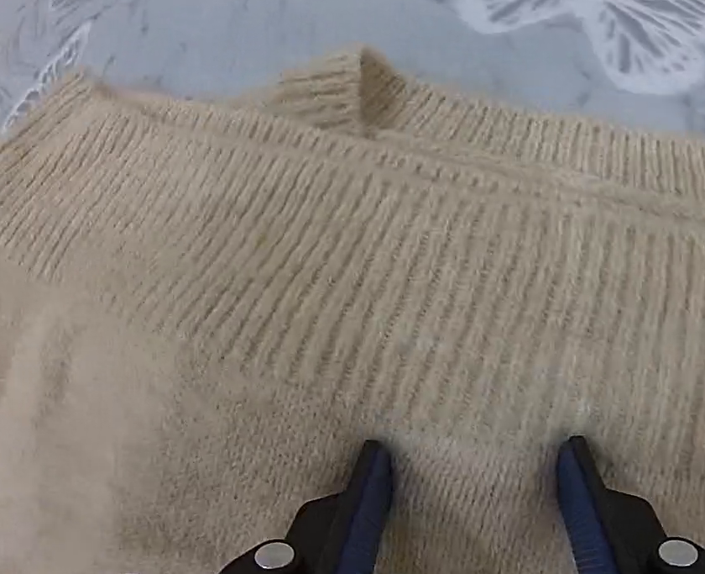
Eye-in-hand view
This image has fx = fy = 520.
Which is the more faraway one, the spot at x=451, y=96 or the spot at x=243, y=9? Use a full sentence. Measured from the camera, the farther of the spot at x=451, y=96 and the spot at x=243, y=9 is the spot at x=243, y=9.
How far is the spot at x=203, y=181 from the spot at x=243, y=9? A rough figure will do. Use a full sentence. Taking depth into account, the spot at x=203, y=181 and the spot at x=243, y=9 are 8 centimeters apart.
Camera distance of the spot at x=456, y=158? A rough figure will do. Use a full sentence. From the lens, the spot at x=456, y=158 is about 13 centimeters away.
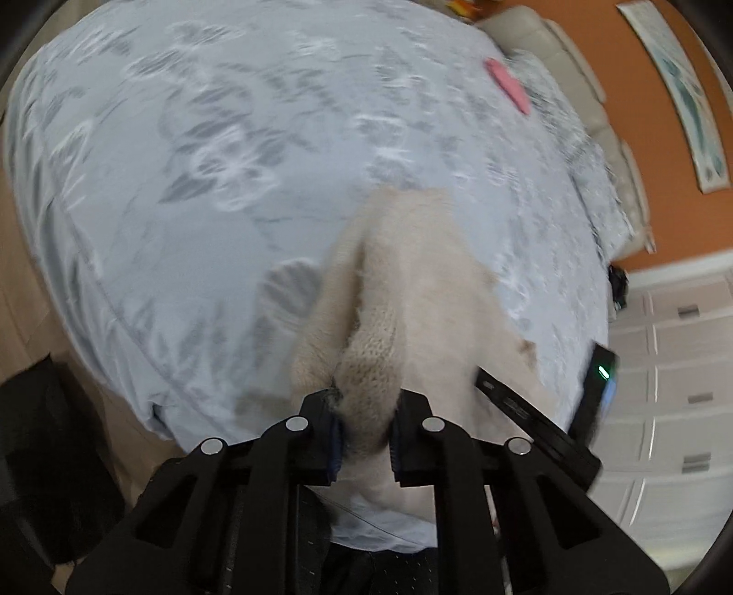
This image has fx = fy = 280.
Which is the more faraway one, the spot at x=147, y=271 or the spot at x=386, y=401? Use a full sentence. Measured from the camera, the farther of the spot at x=147, y=271 and the spot at x=386, y=401 is the spot at x=147, y=271.
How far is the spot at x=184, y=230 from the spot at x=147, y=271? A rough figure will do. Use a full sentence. Taking depth into account, the spot at x=184, y=230 and the spot at x=147, y=271 are 4 centimeters apart.
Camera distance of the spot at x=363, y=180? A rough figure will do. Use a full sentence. From the lens, the spot at x=363, y=180 is about 24 centimeters away.
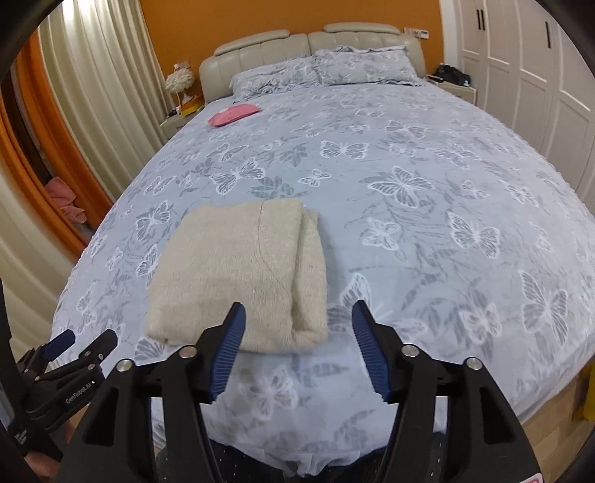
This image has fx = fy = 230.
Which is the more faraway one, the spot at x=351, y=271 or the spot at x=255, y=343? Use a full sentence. Measured from the camera, the farther of the spot at x=351, y=271 and the spot at x=255, y=343 is the spot at x=351, y=271.
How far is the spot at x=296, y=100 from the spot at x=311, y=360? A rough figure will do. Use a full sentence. Taking depth into account, the spot at x=296, y=100 and the spot at x=311, y=360 are 108 centimeters apart.
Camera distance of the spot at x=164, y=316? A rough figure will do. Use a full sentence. From the lens, the spot at x=164, y=316 is about 26 centimeters away.
